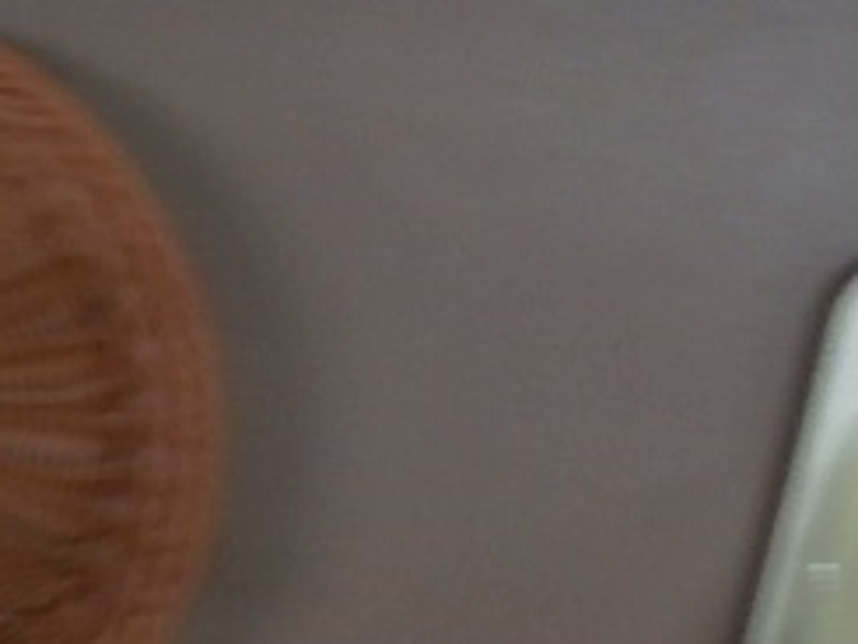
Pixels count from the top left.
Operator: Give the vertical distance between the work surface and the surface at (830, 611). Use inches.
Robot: 0.0 inches
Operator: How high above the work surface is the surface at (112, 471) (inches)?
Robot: 0.8 inches
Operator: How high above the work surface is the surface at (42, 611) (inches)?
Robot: 0.9 inches
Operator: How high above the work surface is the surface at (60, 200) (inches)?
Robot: 1.5 inches
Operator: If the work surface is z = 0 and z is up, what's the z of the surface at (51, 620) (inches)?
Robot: 1.0 inches
